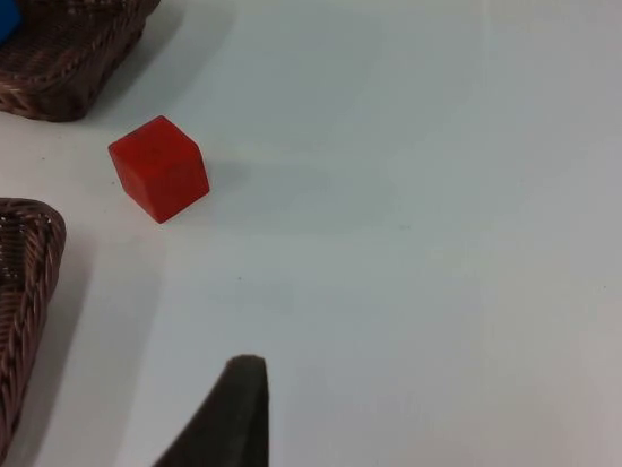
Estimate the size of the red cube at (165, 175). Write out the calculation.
True size ≈ 6.6 cm
Edge pixels: (138, 129), (184, 207)
Size in the image = √((184 - 138)² + (207 - 129)²) = 91 px
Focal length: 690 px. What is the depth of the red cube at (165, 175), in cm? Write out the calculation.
Depth = focal length · true size / size in the image = 690 · 6.6 / 91 = 50.0 cm
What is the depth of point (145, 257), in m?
0.489
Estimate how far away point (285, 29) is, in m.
0.657
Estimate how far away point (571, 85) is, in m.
0.580
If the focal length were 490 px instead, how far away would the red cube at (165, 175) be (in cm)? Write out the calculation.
Depth = focal length · true size / size in the image = 490 · 6.6 / 91 = 35.5 cm
